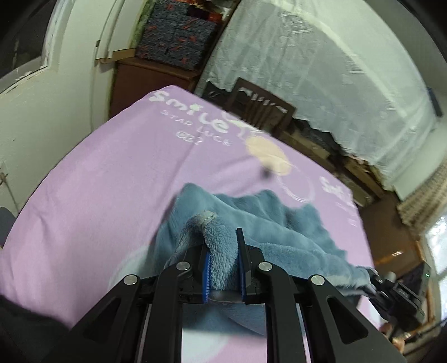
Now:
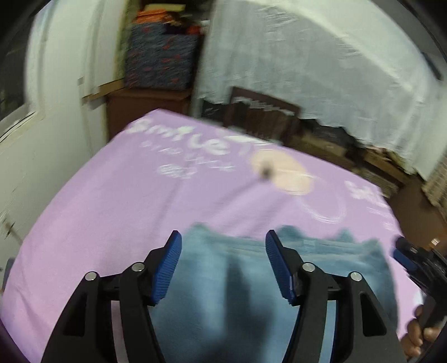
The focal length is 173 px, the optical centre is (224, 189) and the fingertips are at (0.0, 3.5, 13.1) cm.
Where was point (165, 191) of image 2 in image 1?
[181, 150]
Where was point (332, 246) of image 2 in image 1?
[297, 216]
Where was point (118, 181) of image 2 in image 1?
[143, 136]
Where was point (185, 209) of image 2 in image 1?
[194, 165]
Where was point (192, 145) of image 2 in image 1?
[202, 120]
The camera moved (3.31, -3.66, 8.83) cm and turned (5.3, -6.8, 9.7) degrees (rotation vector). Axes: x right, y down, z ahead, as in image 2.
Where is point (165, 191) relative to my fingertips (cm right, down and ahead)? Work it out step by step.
Same point in image 1: (181, 150)
Lens distortion: small
Without the rotation = (181, 150) rotated by (-5.3, 6.8, -9.7) degrees = (198, 173)
Shift in x = 198 - 165 = 33 px
Pixels from centre = 198 - 224 = -26 px
Depth = (focal length * move right - pixels from centre * move ahead) / shift = (173 * 3.31 - (-26) * 8.83) / 33 = (572.63 - (-229.58)) / 33 = 802.21 / 33 = 24.3 cm
Right of the camera: about -8.7 cm
Down from the camera: about 0.3 cm
Offset = (right, down, depth) - fingertips = (-8.7, 0.3, 24.3) - (0.0, 3.5, 13.1) = (-8.7, -3.2, 11.2) cm
Is that point where the fingertips would close? no
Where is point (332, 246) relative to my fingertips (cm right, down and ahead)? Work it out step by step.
Same point in image 1: (297, 216)
Lens distortion: too large to triangulate
Estimated depth: about 18.6 cm
Right of the camera: about 14.2 cm
Down from the camera: about 7.5 cm
Offset = (right, down, depth) - fingertips = (14.2, 7.5, 18.6) - (0.0, 3.5, 13.1) = (14.2, 4.0, 5.5) cm
Is that point where the fingertips would close? no
